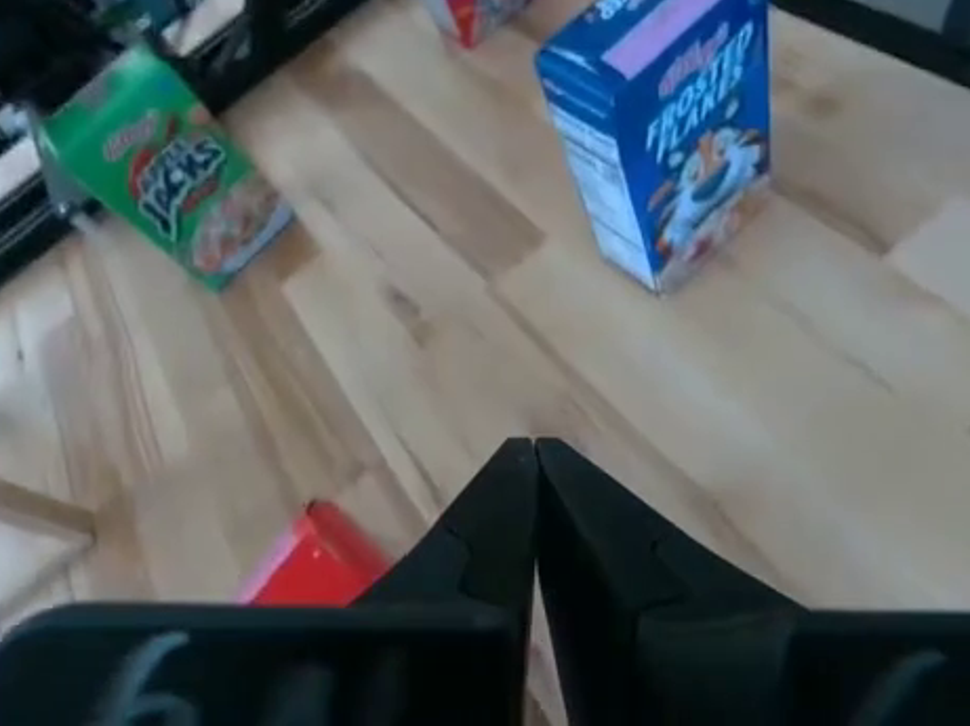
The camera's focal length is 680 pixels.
### How deep is the blue box @ (653, 66) relative to the fingertips, in the gripper's pointing direction? Report lengths in cm.
14.0cm.

### Tell the distance of the fingers tips to the green cereal box @ (139, 148). Report lengths in cm.
Roughly 33.1cm.

### Give the lateral move that would center the gripper on the blue box @ (653, 66). Report lengths in cm.
Something like 4.6cm right.

### Gripper vs the blue box @ (653, 66) in the camera picture: move up or move down to point straight at it?
Up, as the camera sees it.

